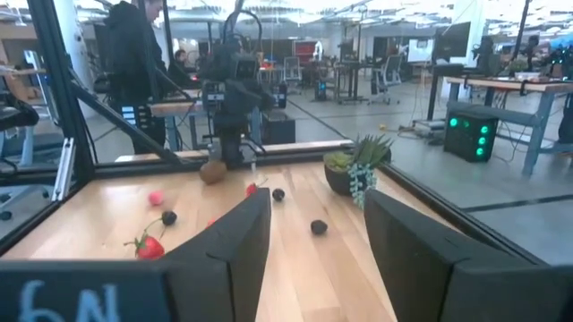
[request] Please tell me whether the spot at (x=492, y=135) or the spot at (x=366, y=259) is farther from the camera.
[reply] The spot at (x=492, y=135)
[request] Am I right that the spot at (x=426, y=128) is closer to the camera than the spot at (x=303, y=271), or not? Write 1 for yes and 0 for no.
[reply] 0
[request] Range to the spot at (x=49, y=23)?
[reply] 57.1 cm
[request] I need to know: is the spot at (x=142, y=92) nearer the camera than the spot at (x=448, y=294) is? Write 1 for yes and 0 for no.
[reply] 0
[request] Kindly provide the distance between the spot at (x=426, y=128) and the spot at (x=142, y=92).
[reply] 316.9 cm
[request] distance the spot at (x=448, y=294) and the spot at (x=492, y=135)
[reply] 340.6 cm
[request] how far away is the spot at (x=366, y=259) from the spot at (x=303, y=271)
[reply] 8.9 cm
